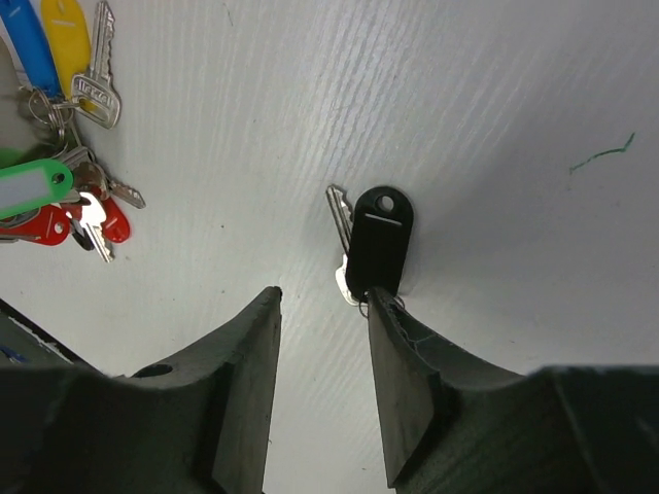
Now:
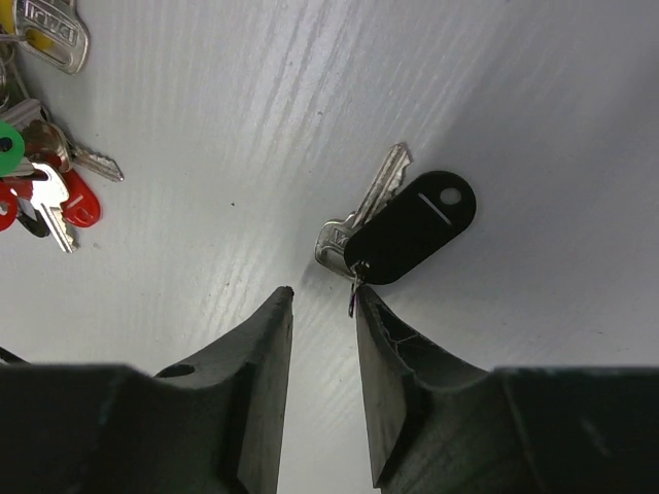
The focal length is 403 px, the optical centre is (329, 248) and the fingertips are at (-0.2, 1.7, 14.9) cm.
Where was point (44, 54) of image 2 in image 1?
[91, 114]
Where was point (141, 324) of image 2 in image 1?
[161, 324]
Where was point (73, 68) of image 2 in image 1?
[110, 124]
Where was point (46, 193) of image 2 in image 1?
[90, 216]
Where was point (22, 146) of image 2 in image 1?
[71, 179]
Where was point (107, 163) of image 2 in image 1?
[134, 193]
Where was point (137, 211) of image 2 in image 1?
[156, 231]
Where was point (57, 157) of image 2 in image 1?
[98, 189]
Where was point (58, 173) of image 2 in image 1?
[98, 200]
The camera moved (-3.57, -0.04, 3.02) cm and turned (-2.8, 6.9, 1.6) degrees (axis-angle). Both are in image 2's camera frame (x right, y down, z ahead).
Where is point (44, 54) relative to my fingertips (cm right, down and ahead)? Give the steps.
Same point in image 1: (91, 114)
Lens distortion: small
Corrected for the turn = (91, 114) rotated by (2.8, -6.9, -1.6) degrees = (10, 87)
Shift in x = 10 - 44 = -34 px
Pixels from centre = 10 - 329 = -319 px
Depth = (focal length * move right - pixels from centre * move ahead) / shift = (403 * (-3.57) - (-319) * 3.02) / (-34) = (-1438.71 - (-963.38)) / (-34) = -475.33 / (-34) = 14.0 cm
Right of the camera = (x - centre x) * depth / focal length = (44 - 329) * 14.0 / 403 = -9.9 cm
Down from the camera = (y - centre y) * depth / focal length = (54 - 248) * 14.0 / 403 = -6.7 cm
From the fingertips = (right, down, depth) - fingertips = (-9.9, -6.7, 14.0) - (-0.2, 1.7, 14.9) = (-9.7, -8.4, -0.9) cm
Between the fingers? no
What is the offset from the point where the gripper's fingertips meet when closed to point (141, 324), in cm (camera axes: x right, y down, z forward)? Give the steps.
Same point in image 1: (161, 324)
Lens distortion: small
Corrected for the turn = (161, 324) rotated by (2.8, -6.9, -1.6) degrees = (105, 313)
Shift in x = 105 - 141 = -36 px
Pixels from centre = 105 - 329 = -224 px
Depth = (focal length * move right - pixels from centre * move ahead) / shift = (403 * (-3.57) - (-224) * 3.02) / (-36) = (-1438.71 - (-676.48)) / (-36) = -762.23 / (-36) = 21.2 cm
Right of the camera = (x - centre x) * depth / focal length = (141 - 329) * 21.2 / 403 = -9.9 cm
Down from the camera = (y - centre y) * depth / focal length = (324 - 248) * 21.2 / 403 = 4.0 cm
From the fingertips = (right, down, depth) - fingertips = (-9.9, 4.0, 21.2) - (-0.2, 1.7, 14.9) = (-9.7, 2.3, 6.3) cm
Between the fingers? no
